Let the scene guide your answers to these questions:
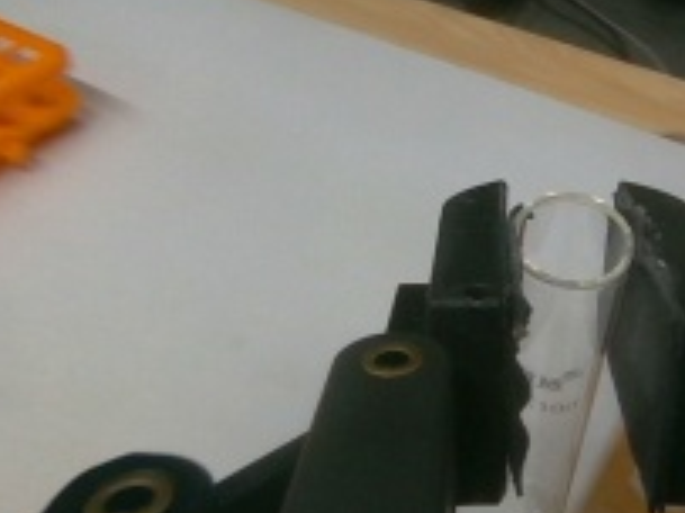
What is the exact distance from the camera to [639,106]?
0.454 metres

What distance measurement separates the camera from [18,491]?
29.9 centimetres

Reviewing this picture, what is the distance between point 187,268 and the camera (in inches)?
14.54

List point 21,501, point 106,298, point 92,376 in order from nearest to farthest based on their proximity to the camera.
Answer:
point 21,501 < point 92,376 < point 106,298

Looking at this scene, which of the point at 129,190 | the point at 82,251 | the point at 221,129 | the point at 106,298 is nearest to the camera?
the point at 106,298

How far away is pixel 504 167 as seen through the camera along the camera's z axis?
1.299 feet

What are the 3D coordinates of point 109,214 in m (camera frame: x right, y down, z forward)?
(-0.115, -0.022, 0.403)

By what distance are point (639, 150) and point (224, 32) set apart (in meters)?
0.298

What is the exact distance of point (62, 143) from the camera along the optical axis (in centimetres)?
45.1

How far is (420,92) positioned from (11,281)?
9.46 inches

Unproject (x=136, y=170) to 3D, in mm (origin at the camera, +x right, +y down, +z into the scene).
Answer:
(-109, -48, 426)

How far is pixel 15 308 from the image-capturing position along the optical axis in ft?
1.194

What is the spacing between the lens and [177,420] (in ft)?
1.021

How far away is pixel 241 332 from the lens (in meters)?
0.338

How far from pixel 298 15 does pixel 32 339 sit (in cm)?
29.8

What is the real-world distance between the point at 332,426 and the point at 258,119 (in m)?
0.401

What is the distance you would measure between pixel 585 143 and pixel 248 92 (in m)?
0.211

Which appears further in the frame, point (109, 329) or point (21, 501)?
point (109, 329)

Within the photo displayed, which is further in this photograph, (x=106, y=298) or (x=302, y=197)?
(x=302, y=197)

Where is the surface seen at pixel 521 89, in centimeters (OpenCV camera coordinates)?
(11.2, -10.5, 44.5)

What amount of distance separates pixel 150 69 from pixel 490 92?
222 millimetres

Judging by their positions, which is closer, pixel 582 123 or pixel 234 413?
pixel 234 413

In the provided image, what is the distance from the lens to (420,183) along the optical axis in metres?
0.393
